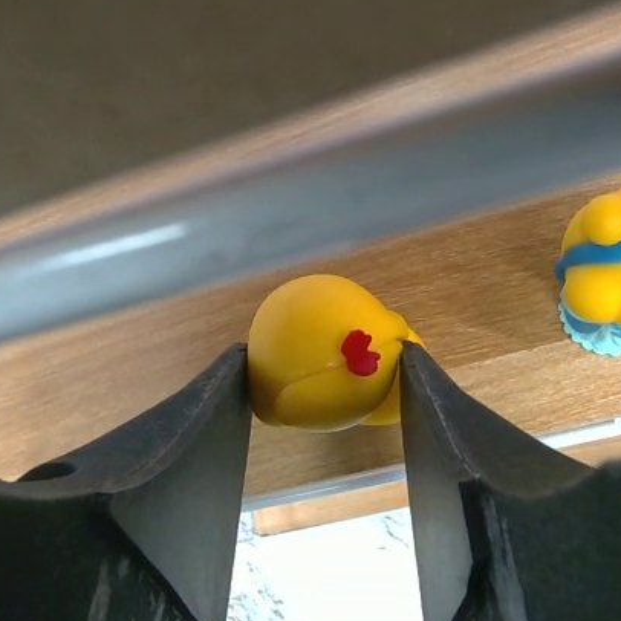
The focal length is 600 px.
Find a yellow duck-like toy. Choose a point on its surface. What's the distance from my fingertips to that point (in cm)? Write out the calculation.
Where the fingertips would meet: at (326, 356), depth ≈ 14.9 cm
Yellow duck-like toy: at (325, 343), depth ≈ 12.6 cm
Forward = object depth - fingertip depth = 12.6 - 14.9 = -2.3 cm
Right of the fingertips ≈ 0.1 cm
Down from the fingertips ≈ -0.6 cm
Total distance = sqrt(forward^2 + right^2 + down^2) = sqrt((-2.3)^2 + 0.1^2 + (-0.6)^2) = 2.4 cm
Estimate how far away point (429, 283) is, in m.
0.179
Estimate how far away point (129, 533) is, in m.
0.063
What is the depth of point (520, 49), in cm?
19.5
